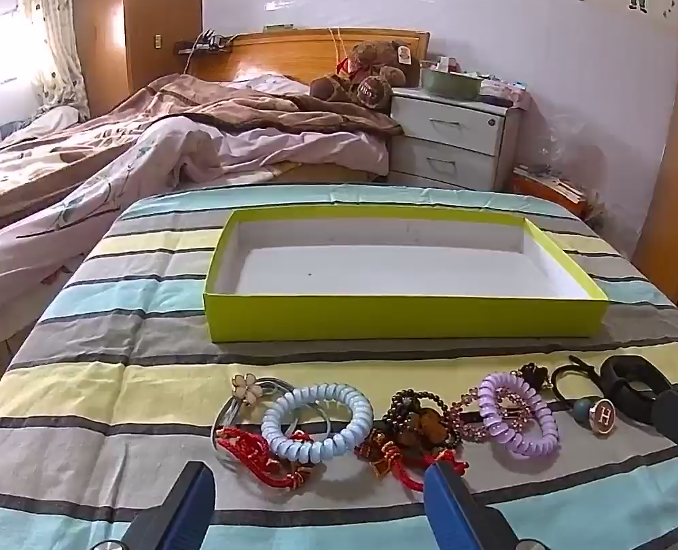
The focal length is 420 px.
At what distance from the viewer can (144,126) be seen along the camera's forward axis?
4.664 ft

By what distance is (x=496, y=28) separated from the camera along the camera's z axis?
1.48m

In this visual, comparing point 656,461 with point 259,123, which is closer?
point 656,461

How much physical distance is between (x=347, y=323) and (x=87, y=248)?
1.946 feet

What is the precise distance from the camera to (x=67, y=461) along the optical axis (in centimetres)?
15.9

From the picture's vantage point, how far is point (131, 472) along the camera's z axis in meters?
0.16

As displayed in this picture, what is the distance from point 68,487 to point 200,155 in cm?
85.4

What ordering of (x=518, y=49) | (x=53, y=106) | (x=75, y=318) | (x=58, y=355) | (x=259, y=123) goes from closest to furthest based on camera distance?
(x=58, y=355) < (x=75, y=318) < (x=259, y=123) < (x=518, y=49) < (x=53, y=106)

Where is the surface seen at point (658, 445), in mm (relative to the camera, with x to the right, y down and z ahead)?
(200, 91, 185)

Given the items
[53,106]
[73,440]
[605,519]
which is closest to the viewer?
[605,519]

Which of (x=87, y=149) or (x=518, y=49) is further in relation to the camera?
(x=518, y=49)

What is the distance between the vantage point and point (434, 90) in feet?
4.30

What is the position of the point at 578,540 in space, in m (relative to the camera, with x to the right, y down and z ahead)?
(0.113, 0.113, 0.138)

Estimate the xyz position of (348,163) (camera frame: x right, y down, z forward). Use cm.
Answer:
(3.2, -34.8, 126.3)

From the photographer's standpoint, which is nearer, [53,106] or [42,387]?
[42,387]

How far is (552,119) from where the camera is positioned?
149.9 cm

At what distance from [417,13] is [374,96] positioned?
2.257 feet

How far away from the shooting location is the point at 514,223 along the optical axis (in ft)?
1.28

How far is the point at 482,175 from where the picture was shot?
1.33m

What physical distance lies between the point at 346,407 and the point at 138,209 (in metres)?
0.38

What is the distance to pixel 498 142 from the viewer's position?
1259 mm

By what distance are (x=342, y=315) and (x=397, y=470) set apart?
0.330 feet

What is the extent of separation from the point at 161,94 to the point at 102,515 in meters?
2.23
